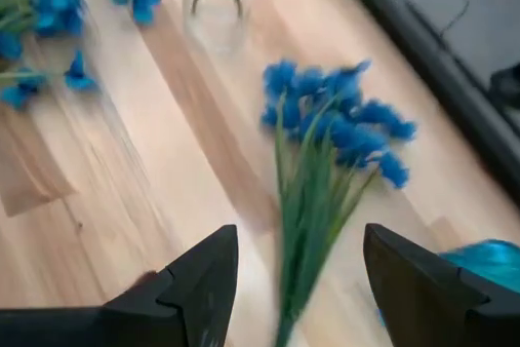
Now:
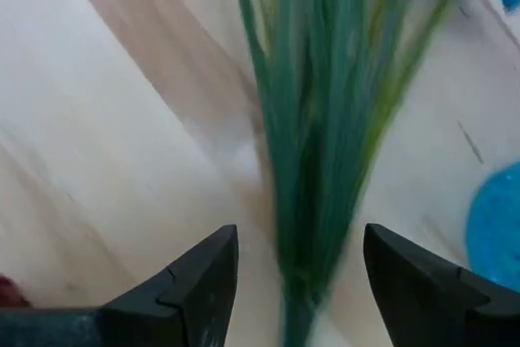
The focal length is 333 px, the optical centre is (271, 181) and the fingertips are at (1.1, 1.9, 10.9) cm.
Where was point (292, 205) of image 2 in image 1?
[289, 266]
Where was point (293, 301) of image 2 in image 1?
[284, 313]
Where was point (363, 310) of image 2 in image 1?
[320, 327]
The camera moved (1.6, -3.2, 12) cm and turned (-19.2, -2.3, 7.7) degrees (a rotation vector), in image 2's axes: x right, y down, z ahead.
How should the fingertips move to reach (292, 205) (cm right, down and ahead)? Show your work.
Match in image 1: (289, 266)
Lens distortion: small
Without the rotation = (289, 266) rotated by (19.2, 2.3, -7.7) degrees = (305, 149)
Parallax in y = 149 - 205 = -56 px
Pixels from centre = 149 - 181 = -32 px
Depth = (focal length · move down - pixels from centre · move ahead) / parallax = (333 · (-3.2) - (-32) · 12) / (-56) = (-1065.6 - (-384)) / (-56) = -681.6 / (-56) = 12.2 cm
Right of the camera = (x - centre x) · depth / focal length = (292 - 271) · 12.2 / 333 = 0.8 cm
Down from the camera = (y - centre y) · depth / focal length = (205 - 181) · 12.2 / 333 = 0.9 cm
From the fingertips = (right, down, depth) - fingertips = (0.8, 0.9, 12.2) - (1.1, 1.9, 10.9) = (-0.3, -1.0, 1.3) cm
Would the fingertips close on that exact spot? no
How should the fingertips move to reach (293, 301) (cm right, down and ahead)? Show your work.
Match in image 1: (284, 313)
Lens distortion: small
Without the rotation = (284, 313) rotated by (19.2, 2.3, -7.7) degrees = (305, 192)
Parallax in y = 192 - 301 = -109 px
Pixels from centre = 192 - 181 = 11 px
Depth = (focal length · move down - pixels from centre · move ahead) / parallax = (333 · (-3.2) - 11 · 12) / (-109) = (-1065.6 - 132) / (-109) = -1197.6 / (-109) = 11.0 cm
Right of the camera = (x - centre x) · depth / focal length = (293 - 271) · 11.0 / 333 = 0.7 cm
Down from the camera = (y - centre y) · depth / focal length = (301 - 181) · 11.0 / 333 = 4.0 cm
From the fingertips = (right, down, depth) - fingertips = (0.7, 4.0, 11.0) - (1.1, 1.9, 10.9) = (-0.4, 2.1, 0.1) cm
Would the fingertips close on that exact spot? no
